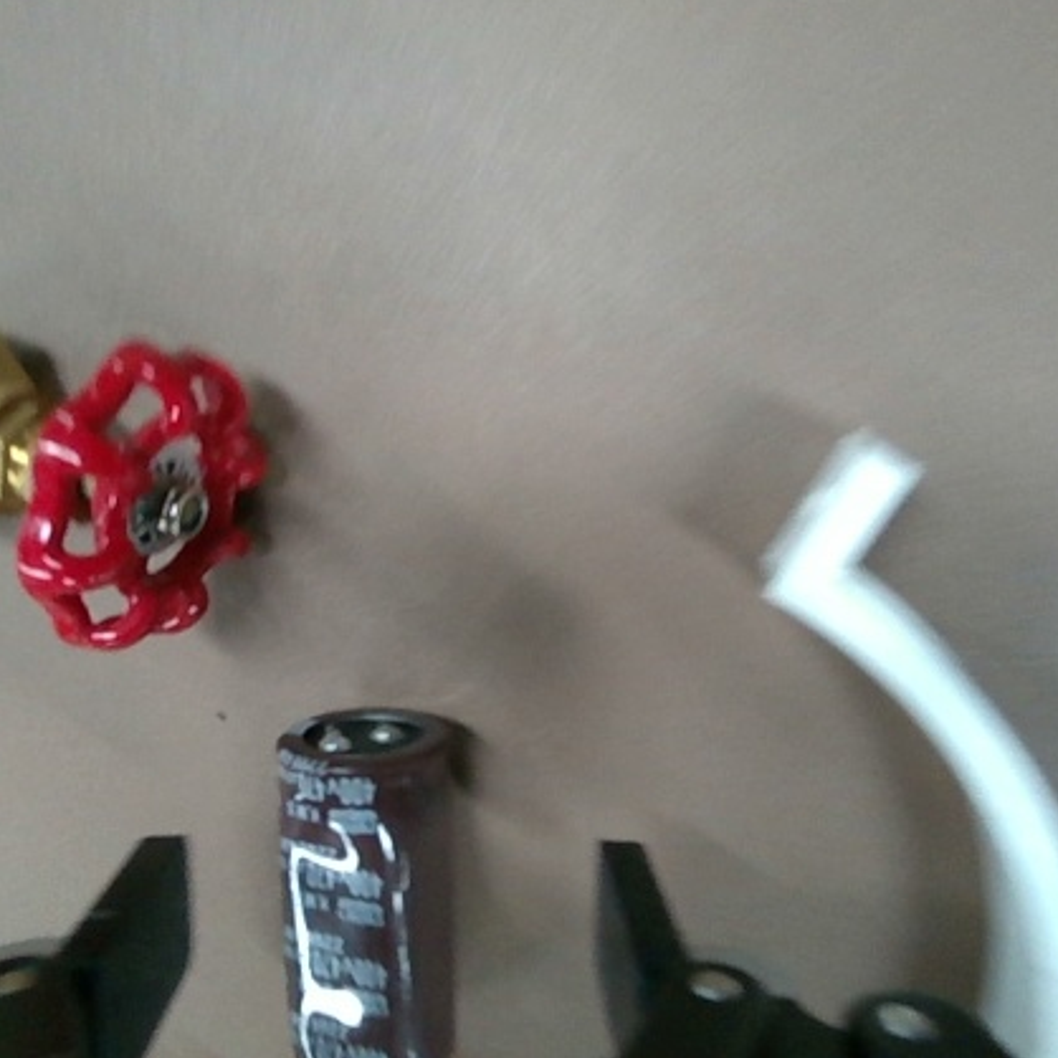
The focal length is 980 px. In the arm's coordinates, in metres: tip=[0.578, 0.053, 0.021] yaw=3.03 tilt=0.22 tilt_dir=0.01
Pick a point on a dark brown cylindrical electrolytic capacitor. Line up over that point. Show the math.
Dark brown cylindrical electrolytic capacitor: pixel (365, 909)
Where the gripper would land: (389, 915)
Offset right in the image ≈ -0.004 m
Offset up in the image ≈ 0.002 m
Image right, in the arm's axes = (cos(yaw), sin(yaw)) = (cos(3.03), sin(3.03)) = (-0.994, 0.111)
Image up, in the arm's axes = (-sin(yaw), cos(yaw)) = (-0.111, -0.994)
Move = offset right * image right + offset up * image up = -0.004 * (-0.994, 0.111) + 0.002 * (-0.111, -0.994) = (0.004, -0.002) m
New position = tip + move = (0.578, 0.053) + (0.004, -0.002) = (0.582, 0.051) m
Distance to move = sqrt(0.004^2 + (-0.002)^2) = 0.004 m
Lined up to begin with (within 0.02 m)? 0.004 < 0.02, so yes
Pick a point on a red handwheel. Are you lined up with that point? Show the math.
Red handwheel: pixel (135, 497)
Where the gripper would land: (389, 915)
Offset right in the image ≈ -0.033 m
Offset up in the image ≈ 0.072 m
Image right, in the arm's axes = (cos(yaw), sin(yaw)) = (cos(3.03), sin(3.03)) = (-0.994, 0.111)
Image up, in the arm's axes = (-sin(yaw), cos(yaw)) = (-0.111, -0.994)
Move = offset right * image right + offset up * image up = -0.033 * (-0.994, 0.111) + 0.072 * (-0.111, -0.994) = (0.025, -0.075) m
New position = tip + move = (0.578, 0.053) + (0.025, -0.075) = (0.603, -0.022) m
Distance to move = sqrt(0.025^2 + (-0.075)^2) = 0.079 m
Lined up (within 0.02 m)? 0.079 >= 0.02, so no
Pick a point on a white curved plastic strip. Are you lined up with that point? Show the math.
White curved plastic strip: pixel (1001, 801)
Where the gripper would land: (389, 915)
Offset right in the image ≈ 0.092 m
Offset up in the image ≈ 0.027 m
Image right, in the arm's axes = (cos(yaw), sin(yaw)) = (cos(3.03), sin(3.03)) = (-0.994, 0.111)
Image up, in the arm's axes = (-sin(yaw), cos(yaw)) = (-0.111, -0.994)
Move = offset right * image right + offset up * image up = 0.092 * (-0.994, 0.111) + 0.027 * (-0.111, -0.994) = (-0.094, -0.017) m
New position = tip + move = (0.578, 0.053) + (-0.094, -0.017) = (0.484, 0.036) m
Distance to move = sqrt((-0.094)^2 + (-0.017)^2) = 0.096 m
Lined up (within 0.02 m)? 0.096 >= 0.02, so no
